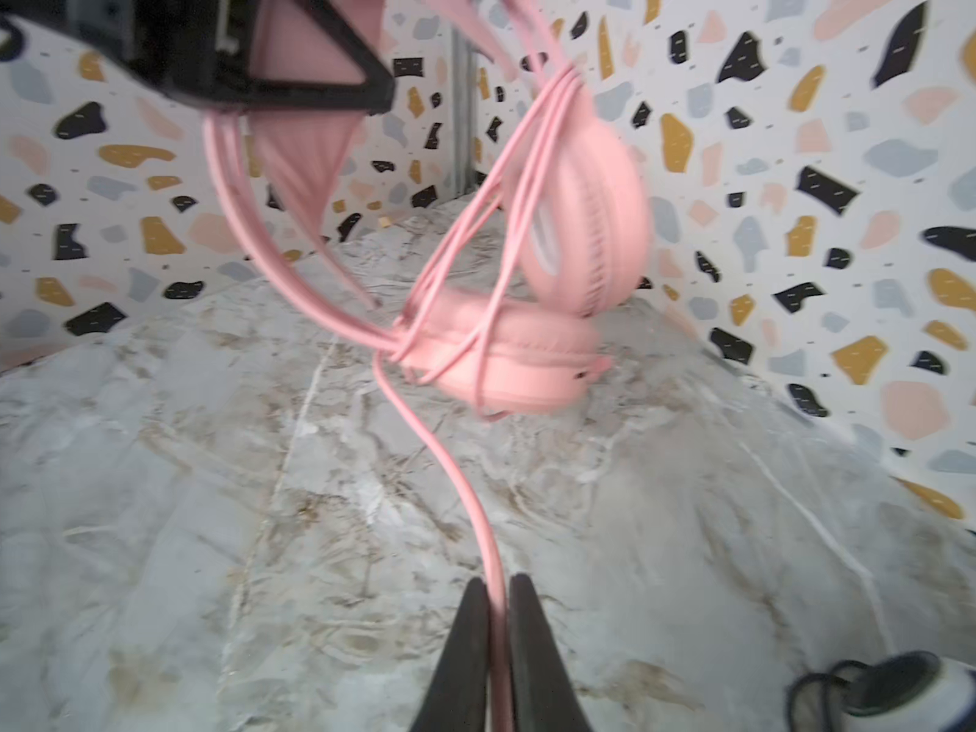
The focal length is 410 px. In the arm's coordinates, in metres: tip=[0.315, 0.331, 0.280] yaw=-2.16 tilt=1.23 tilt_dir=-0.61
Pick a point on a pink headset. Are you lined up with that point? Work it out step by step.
Pink headset: pixel (510, 354)
Where the gripper would land if lowered straight down: (472, 722)
Offset right in the picture: about 0.010 m
Offset up in the picture: about 0.106 m
Picture right, in the arm's axes = (cos(yaw), sin(yaw)) = (cos(-2.16), sin(-2.16)) = (-0.556, -0.831)
Picture up, in the arm's axes = (-sin(yaw), cos(yaw)) = (0.831, -0.556)
Move = offset right * picture right + offset up * picture up = 0.010 * (-0.556, -0.831) + 0.106 * (0.831, -0.556) = (0.083, -0.067) m
New position = tip + move = (0.315, 0.331) + (0.083, -0.067) = (0.398, 0.264) m
Distance to move = sqrt(0.083^2 + (-0.067)^2) = 0.107 m
Lined up (within 0.02 m)? 0.107 >= 0.02, so no
